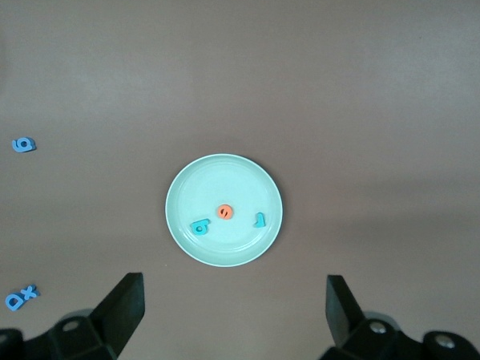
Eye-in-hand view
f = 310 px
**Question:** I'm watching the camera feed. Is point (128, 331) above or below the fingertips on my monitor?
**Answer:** Below

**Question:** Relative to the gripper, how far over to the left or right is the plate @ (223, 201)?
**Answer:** Left by 4.7 cm

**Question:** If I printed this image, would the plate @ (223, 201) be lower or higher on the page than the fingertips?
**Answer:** Higher

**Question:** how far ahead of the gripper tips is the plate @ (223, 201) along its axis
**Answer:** Around 37.7 cm

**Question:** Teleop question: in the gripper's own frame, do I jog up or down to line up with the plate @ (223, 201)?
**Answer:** Down

